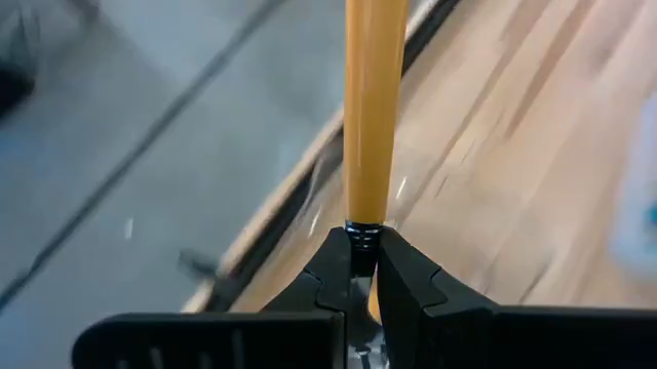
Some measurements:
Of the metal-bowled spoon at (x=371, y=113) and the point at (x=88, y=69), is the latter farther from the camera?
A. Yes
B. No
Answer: A
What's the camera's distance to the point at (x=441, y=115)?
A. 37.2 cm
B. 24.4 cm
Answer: A
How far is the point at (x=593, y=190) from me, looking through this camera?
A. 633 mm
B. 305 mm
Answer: B
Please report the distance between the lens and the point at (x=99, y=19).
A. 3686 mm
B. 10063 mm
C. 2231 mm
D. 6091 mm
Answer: C
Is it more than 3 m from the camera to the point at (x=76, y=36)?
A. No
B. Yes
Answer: A
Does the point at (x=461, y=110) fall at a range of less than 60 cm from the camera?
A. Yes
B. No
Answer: A
